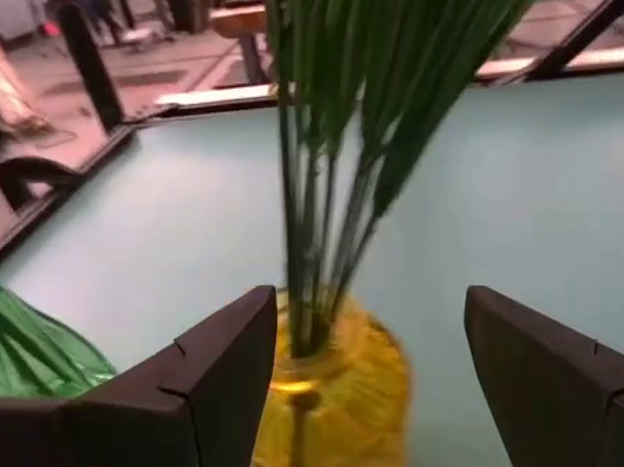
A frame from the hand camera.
Give the horizontal offset in the image from the fingertips to the green vase at (29, 358).

Left: 6.3 in

In your own frame, how far and which ways do you need to move to touch the yellow vase at (334, 415)?

Left: 0.4 in / down: 1.7 in / forward: 0.4 in

How far into the scene is the green vase at (29, 358), counting from the camera?

Approx. 8.5 in

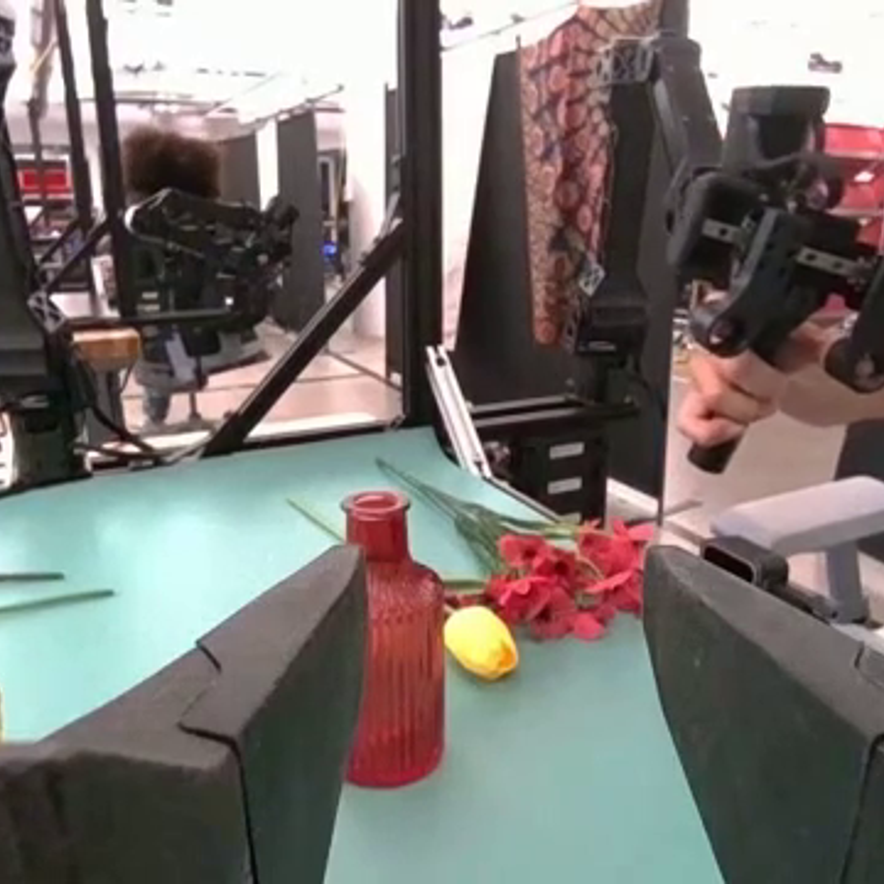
How far into the scene is the yellow tulip at (477, 637), counting from the camera?

Approx. 17.1 in

